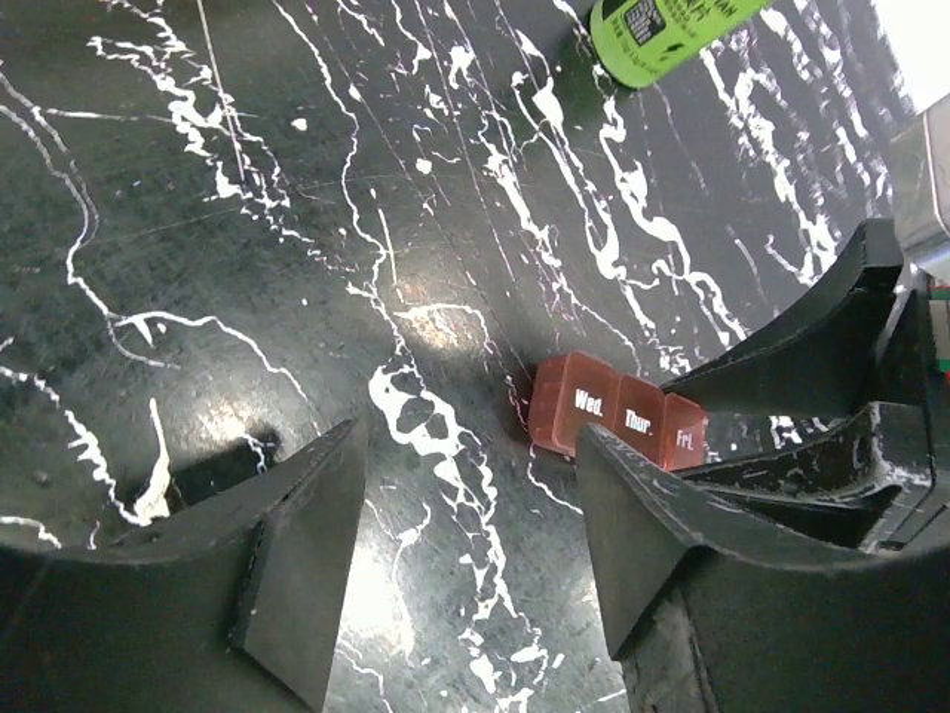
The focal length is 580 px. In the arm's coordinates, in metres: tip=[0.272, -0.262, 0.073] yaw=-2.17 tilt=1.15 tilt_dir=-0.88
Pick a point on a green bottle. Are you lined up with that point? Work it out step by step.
Green bottle: at (644, 37)
Where the gripper would land, going straight down: (373, 447)
Offset right in the picture ≈ 0.110 m
Offset up in the picture ≈ 0.194 m
Picture right, in the arm's axes = (cos(yaw), sin(yaw)) = (cos(-2.17), sin(-2.17)) = (-0.564, -0.826)
Picture up, in the arm's axes = (-sin(yaw), cos(yaw)) = (0.826, -0.564)
Move = offset right * picture right + offset up * picture up = 0.110 * (-0.564, -0.826) + 0.194 * (0.826, -0.564) = (0.098, -0.200) m
Goal = tip + move = (0.272, -0.262) + (0.098, -0.200) = (0.370, -0.462) m
Distance to move = sqrt(0.098^2 + (-0.200)^2) = 0.223 m
Lined up (within 0.02 m)? 0.223 >= 0.02, so no
